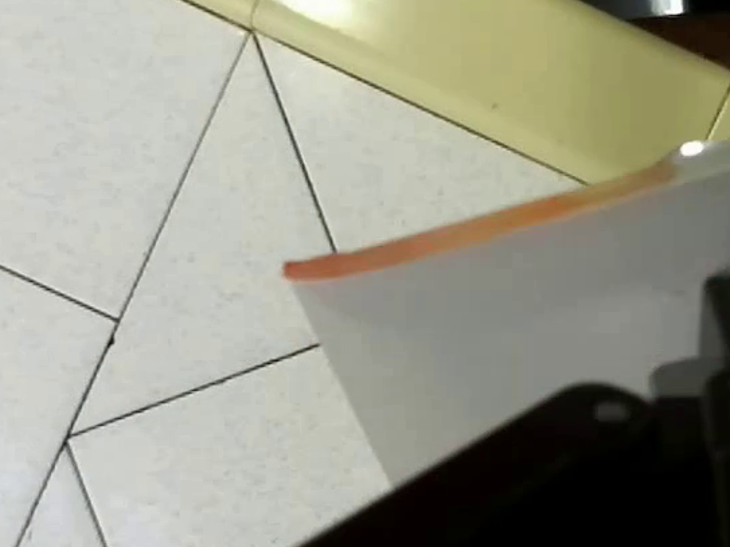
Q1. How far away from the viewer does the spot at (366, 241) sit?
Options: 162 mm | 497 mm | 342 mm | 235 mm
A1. 342 mm

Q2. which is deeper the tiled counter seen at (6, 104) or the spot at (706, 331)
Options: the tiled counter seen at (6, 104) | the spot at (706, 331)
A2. the tiled counter seen at (6, 104)

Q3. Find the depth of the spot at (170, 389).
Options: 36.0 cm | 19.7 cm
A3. 36.0 cm

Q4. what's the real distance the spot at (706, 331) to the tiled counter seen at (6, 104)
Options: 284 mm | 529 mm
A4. 284 mm

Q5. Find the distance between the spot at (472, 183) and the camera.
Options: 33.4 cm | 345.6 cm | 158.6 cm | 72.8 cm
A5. 33.4 cm

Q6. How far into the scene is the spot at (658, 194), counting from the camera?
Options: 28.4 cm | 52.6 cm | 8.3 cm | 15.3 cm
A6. 15.3 cm

